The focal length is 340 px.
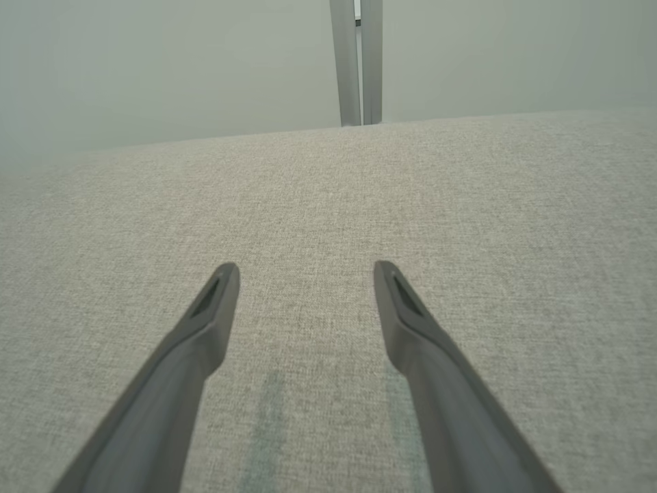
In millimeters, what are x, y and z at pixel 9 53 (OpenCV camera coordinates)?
(-617, -376, 567)

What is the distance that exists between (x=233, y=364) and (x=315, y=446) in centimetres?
4.8

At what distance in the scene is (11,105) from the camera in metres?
0.641

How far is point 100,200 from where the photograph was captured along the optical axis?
0.860 ft

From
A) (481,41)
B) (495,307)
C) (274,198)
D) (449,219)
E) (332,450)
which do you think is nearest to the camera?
(332,450)

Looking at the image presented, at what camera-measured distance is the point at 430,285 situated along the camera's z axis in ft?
0.543

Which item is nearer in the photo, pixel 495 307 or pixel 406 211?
pixel 495 307

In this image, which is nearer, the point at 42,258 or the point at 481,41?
the point at 42,258

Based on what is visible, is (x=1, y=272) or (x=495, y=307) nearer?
(x=495, y=307)

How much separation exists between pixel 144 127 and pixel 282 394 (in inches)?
27.80

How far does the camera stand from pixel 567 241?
0.180m

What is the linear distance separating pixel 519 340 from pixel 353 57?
1.752 feet

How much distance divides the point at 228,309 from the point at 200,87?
24.61 inches

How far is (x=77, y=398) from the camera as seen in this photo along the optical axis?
137mm

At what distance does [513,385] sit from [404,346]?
0.072 metres

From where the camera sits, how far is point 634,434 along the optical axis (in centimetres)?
11.6

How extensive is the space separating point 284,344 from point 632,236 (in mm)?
180

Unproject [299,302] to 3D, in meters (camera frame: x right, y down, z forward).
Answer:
(-0.014, 0.028, 0.164)

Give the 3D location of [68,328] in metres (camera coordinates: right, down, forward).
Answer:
(-0.139, 0.044, 0.165)

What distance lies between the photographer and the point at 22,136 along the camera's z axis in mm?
692

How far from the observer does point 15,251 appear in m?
0.222

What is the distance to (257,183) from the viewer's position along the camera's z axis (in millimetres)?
252

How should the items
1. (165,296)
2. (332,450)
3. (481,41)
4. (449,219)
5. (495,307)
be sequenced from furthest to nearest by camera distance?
(481,41), (449,219), (165,296), (495,307), (332,450)
